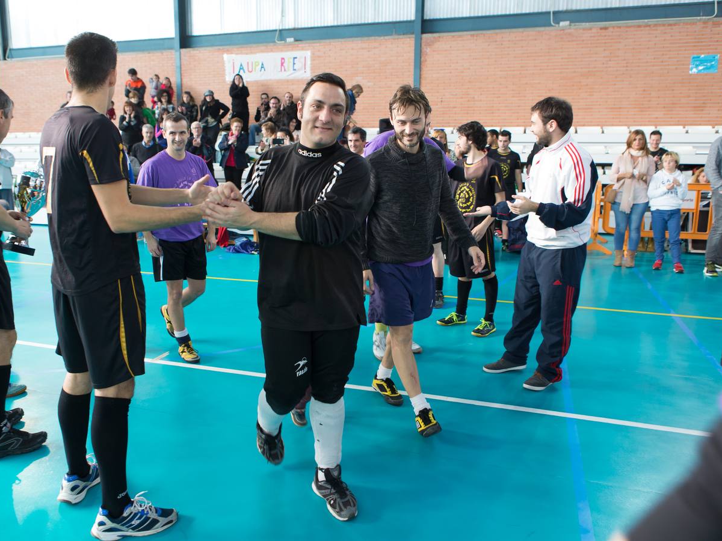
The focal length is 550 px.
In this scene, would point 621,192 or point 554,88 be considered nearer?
point 621,192

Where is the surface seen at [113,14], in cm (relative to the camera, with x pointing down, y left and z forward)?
(-821, 793, 1723)

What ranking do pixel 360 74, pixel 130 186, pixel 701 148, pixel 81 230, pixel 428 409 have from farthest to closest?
pixel 360 74 → pixel 701 148 → pixel 428 409 → pixel 130 186 → pixel 81 230

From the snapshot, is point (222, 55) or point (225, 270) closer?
point (225, 270)

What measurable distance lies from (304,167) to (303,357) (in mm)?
898

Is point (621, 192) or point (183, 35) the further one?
point (183, 35)

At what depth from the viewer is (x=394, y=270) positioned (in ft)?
11.6

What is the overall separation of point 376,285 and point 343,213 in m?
1.27

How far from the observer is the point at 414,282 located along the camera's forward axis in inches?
141

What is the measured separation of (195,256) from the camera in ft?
15.6

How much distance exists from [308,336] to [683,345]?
171 inches

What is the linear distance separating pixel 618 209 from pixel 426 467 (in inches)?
311

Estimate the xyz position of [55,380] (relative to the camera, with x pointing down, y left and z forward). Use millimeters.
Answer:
(878, 2442, 4279)

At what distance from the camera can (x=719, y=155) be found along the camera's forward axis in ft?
27.2

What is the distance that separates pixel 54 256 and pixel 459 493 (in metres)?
2.34

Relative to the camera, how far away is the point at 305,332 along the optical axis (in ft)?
8.47

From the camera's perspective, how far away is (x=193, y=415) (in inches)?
147

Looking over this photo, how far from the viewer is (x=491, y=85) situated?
1499 centimetres

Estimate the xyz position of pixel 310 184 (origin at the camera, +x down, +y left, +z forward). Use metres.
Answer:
(-0.39, 0.24, 2.52)

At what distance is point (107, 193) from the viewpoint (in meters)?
2.20

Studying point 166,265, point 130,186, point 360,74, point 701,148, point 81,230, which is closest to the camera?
point 81,230

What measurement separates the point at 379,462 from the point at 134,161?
10.1 m

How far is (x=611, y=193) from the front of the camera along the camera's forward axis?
993cm
